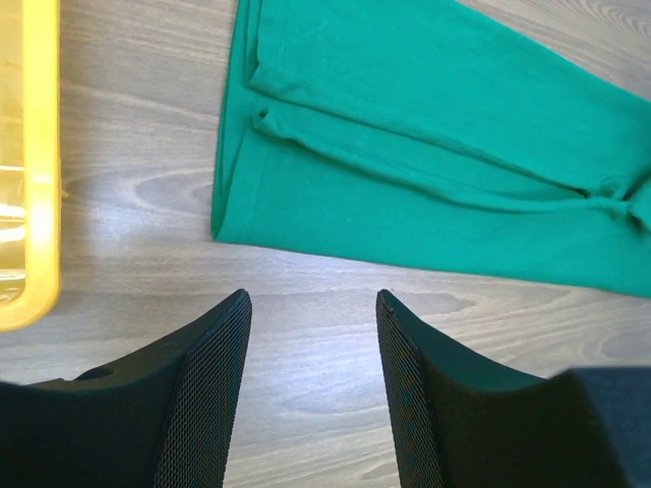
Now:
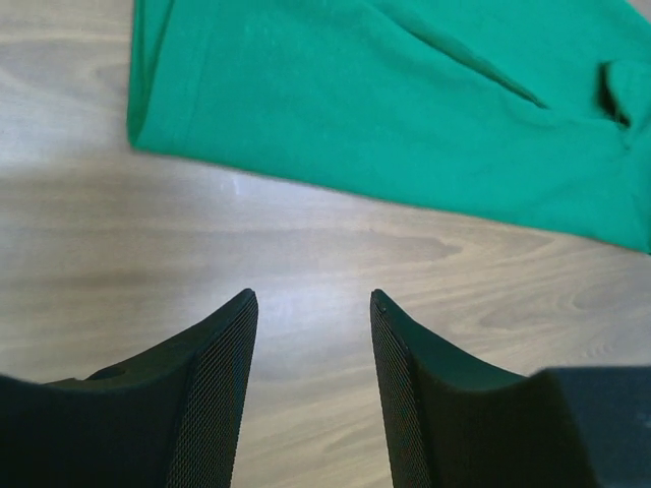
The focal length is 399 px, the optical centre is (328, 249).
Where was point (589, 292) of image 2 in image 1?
[619, 340]
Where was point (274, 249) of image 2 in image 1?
[313, 307]
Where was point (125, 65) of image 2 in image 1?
[210, 185]
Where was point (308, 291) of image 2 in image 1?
[341, 339]
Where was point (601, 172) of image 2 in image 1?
[611, 228]
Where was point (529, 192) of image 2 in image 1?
[535, 251]
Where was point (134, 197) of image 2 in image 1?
[215, 272]
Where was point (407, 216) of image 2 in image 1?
[422, 276]
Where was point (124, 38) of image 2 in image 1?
[210, 168]
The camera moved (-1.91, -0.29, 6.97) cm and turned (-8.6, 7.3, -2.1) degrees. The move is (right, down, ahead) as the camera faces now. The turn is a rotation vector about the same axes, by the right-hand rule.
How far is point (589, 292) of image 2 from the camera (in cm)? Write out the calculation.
Same point in image 1: (619, 340)
Lens distortion: small
Corrected for the turn = (619, 340) rotated by (8.6, -7.3, 2.1) degrees = (540, 283)
Shift in x = 540 - 589 = -49 px
Pixels from centre = 540 - 328 = 212 px
Depth = (focal length * move right - pixels from centre * move ahead) / shift = (399 * (-1.91) - 212 * 6.97) / (-49) = (-762.09 - 1477.64) / (-49) = -2239.73 / (-49) = 45.7 cm
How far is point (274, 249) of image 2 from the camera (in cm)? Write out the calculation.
Same point in image 1: (313, 307)
Lens distortion: small
Corrected for the turn = (313, 307) rotated by (8.6, -7.3, 2.1) degrees = (261, 245)
Shift in x = 261 - 274 = -13 px
Pixels from centre = 261 - 328 = -67 px
Depth = (focal length * move right - pixels from centre * move ahead) / shift = (399 * (-1.91) - (-67) * 6.97) / (-13) = (-762.09 - (-466.99)) / (-13) = -295.1 / (-13) = 22.7 cm
